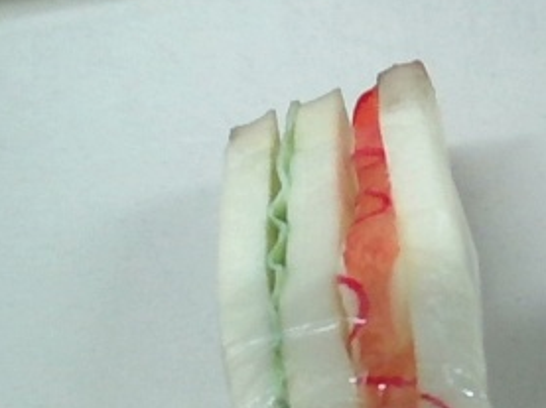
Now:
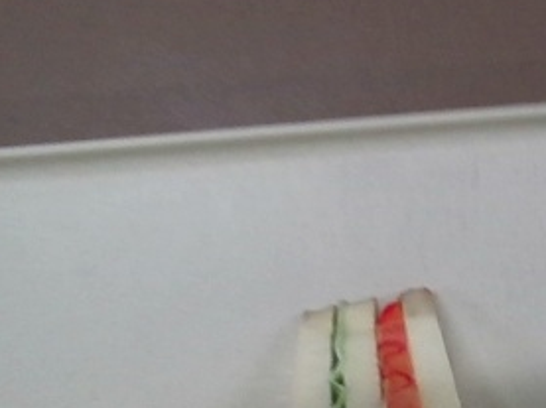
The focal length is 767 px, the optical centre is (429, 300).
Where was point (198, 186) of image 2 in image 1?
[238, 2]
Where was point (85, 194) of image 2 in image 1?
[118, 20]
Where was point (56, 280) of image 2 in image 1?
[97, 118]
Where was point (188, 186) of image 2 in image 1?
[227, 2]
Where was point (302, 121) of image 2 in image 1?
out of view
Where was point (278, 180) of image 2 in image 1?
out of view
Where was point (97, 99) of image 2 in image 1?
out of view
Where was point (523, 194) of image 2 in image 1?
out of view
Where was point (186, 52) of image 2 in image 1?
out of view
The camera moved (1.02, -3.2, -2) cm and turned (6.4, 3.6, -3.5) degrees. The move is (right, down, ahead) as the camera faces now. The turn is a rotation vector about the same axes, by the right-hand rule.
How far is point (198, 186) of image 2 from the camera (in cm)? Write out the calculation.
In image 1: (238, 2)
Lens distortion: small
Without the rotation = (238, 2) rotated by (-6.4, -3.6, 3.5) degrees = (210, 81)
Parallax in y = 81 - 186 = -105 px
Pixels from centre = 81 - 300 = -219 px
Depth = (focal length * move down - pixels from centre * move ahead) / parallax = (767 * (-3.2) - (-219) * (-2)) / (-105) = (-2454.4 - 438) / (-105) = -2892.4 / (-105) = 27.5 cm
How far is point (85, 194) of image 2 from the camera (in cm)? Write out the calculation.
In image 1: (118, 20)
Lens distortion: small
Without the rotation = (118, 20) rotated by (-6.4, -3.6, 3.5) degrees = (88, 88)
Parallax in y = 88 - 194 = -106 px
Pixels from centre = 88 - 300 = -212 px
Depth = (focal length * move down - pixels from centre * move ahead) / parallax = (767 * (-3.2) - (-212) * (-2)) / (-106) = (-2454.4 - 424) / (-106) = -2878.4 / (-106) = 27.2 cm
